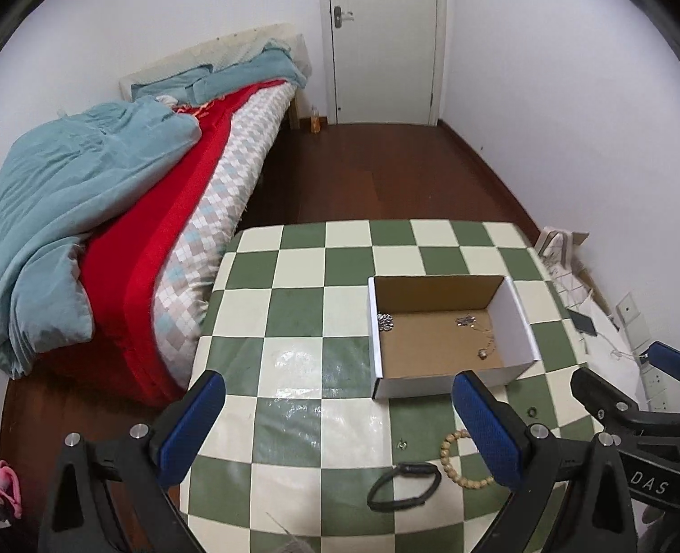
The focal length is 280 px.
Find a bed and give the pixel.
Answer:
(110, 202)

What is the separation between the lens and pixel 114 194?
426 mm

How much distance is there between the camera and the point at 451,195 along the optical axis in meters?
1.308

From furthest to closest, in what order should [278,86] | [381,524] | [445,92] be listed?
[445,92]
[278,86]
[381,524]

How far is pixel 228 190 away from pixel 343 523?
0.636 m

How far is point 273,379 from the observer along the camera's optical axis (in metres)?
0.297

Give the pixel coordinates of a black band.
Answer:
[404, 486]

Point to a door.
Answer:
(383,53)

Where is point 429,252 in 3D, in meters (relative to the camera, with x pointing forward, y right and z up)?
(0.422, 0.142, 0.039)

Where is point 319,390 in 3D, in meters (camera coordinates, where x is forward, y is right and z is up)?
(0.289, -0.023, -0.126)

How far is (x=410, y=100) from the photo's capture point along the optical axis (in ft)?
6.065

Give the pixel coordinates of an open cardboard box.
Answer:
(511, 310)

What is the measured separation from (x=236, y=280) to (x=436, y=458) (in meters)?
0.356

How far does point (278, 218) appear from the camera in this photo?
120.2cm

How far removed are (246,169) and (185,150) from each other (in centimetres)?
19.9

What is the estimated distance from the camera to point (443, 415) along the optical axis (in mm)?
261

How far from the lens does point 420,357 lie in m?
0.309

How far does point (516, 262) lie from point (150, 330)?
23.36 inches

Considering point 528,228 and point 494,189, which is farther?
point 494,189

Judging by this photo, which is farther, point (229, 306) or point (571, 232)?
point (571, 232)

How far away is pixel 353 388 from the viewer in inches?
11.39
